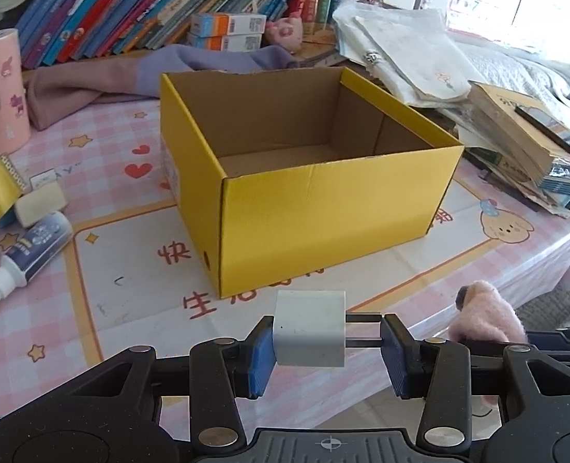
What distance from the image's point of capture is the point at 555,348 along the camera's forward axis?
0.169 m

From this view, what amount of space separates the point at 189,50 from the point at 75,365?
571mm

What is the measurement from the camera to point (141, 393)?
0.248 ft

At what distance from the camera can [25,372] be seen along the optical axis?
9.05 inches

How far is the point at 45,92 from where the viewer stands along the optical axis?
0.506 m

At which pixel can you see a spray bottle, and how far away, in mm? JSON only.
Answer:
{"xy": [29, 254], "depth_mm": 281}

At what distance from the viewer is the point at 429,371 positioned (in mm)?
93

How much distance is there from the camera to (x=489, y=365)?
0.088m

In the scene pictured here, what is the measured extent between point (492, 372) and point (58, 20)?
794 mm

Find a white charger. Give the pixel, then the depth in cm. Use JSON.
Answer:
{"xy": [310, 328], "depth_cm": 13.4}

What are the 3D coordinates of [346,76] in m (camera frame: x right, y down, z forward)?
(0.076, -0.201, 0.470)

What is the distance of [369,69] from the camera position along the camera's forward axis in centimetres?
61.4

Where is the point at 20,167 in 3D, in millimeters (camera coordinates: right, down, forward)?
(-351, -82, 417)

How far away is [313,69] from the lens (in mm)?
452

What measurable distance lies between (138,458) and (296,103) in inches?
18.29

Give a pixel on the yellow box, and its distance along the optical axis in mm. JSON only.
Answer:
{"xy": [332, 205], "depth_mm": 298}

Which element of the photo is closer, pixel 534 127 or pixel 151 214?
pixel 151 214

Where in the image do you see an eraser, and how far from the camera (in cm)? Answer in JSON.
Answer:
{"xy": [41, 204], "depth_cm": 32.2}

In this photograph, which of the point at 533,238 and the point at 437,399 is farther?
the point at 533,238

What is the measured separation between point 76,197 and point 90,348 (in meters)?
0.198

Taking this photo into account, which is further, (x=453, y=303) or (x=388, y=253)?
(x=388, y=253)
